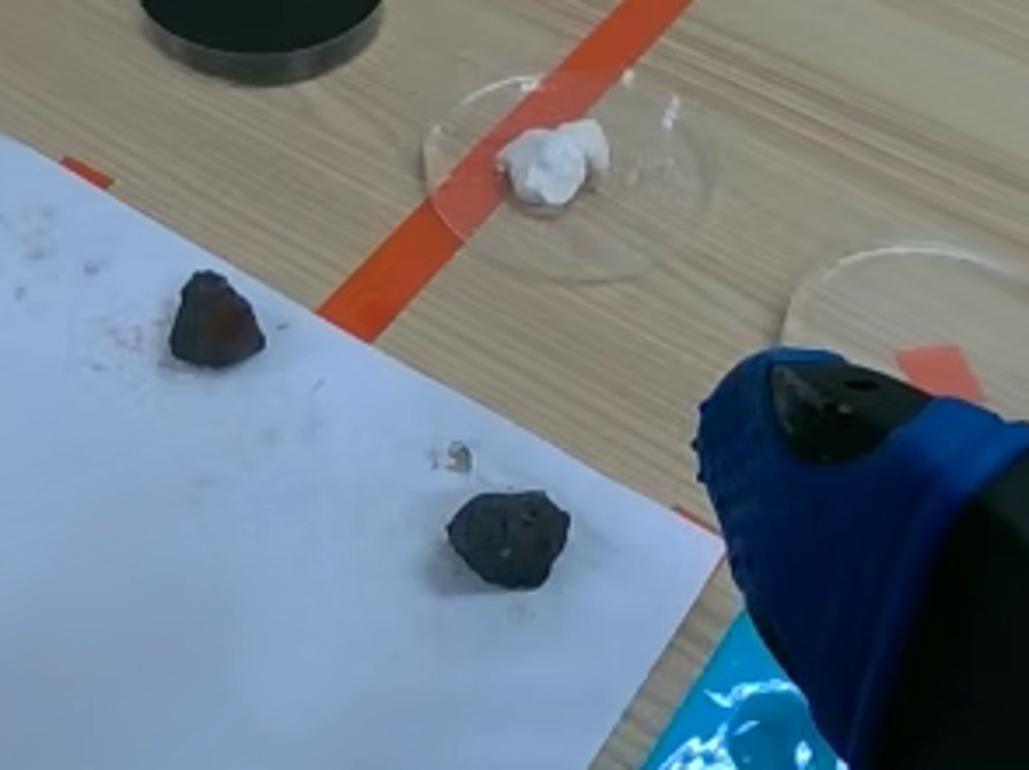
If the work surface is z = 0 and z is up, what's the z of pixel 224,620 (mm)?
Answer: 0 mm
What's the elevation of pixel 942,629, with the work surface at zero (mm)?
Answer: 226 mm
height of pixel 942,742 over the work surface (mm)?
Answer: 220 mm
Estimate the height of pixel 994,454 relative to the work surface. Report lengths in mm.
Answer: 234 mm
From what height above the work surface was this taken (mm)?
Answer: 313 mm
